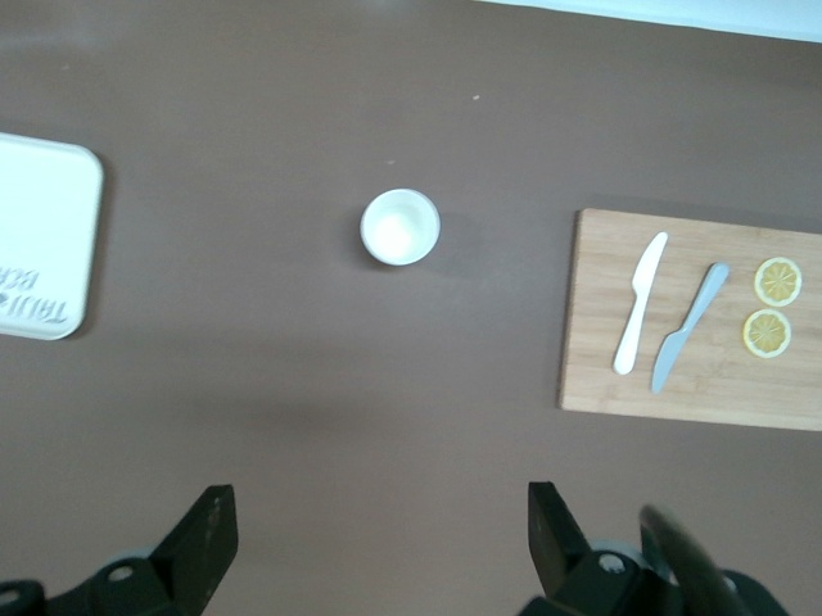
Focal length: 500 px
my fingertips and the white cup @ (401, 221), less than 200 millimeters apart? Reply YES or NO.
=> NO.
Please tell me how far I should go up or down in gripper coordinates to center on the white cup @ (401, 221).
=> 113 millimeters up.
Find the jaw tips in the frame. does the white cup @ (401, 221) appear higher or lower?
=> Higher.
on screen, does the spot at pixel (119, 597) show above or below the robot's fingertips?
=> Below.
